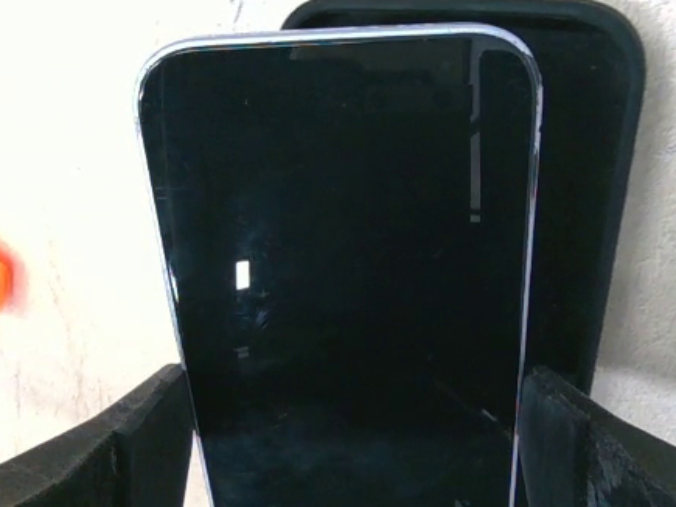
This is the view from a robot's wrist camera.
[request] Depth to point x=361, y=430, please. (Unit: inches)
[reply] 5.6 in
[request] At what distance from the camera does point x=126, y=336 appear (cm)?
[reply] 22.8 cm
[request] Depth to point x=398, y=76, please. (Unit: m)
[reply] 0.115 m
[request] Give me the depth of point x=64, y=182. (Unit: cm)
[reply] 21.2 cm
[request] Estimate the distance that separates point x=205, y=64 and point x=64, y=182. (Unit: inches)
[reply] 4.5 in
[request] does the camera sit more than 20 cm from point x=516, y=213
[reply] no
